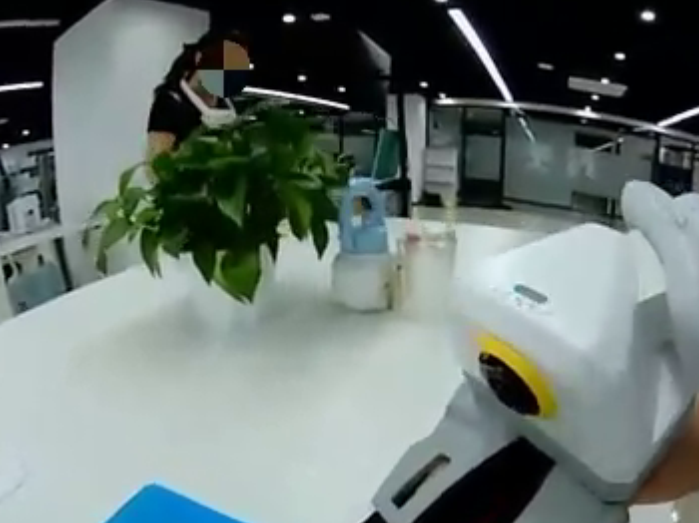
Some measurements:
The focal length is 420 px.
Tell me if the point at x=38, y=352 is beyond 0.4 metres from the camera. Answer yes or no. Yes.
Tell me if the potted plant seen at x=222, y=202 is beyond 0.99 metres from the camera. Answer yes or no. No.
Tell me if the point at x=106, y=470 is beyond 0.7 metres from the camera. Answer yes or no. No.
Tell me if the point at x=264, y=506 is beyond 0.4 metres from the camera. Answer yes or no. No.
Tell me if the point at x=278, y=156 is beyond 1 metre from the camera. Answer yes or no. No.
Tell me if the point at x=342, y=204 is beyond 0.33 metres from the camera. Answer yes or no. Yes.
